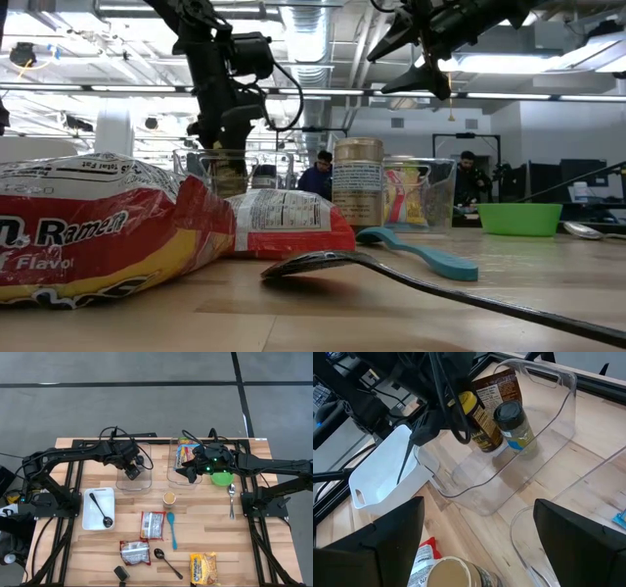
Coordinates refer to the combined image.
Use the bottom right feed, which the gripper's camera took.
Which way, and how far, should the hand shift sideways to be centered on the packet at (494, 392)?
[1] 0.049 m to the left
[2] 0.049 m to the right
2
how far ahead along the gripper direction is the packet at (494, 392)
[1] 0.300 m
[2] 0.442 m
[3] 0.651 m
1
Is the packet at (494, 392) higher or lower than the gripper's aim point in the wrist camera, and by what distance?
[1] 0.054 m down
[2] 0.054 m up
2
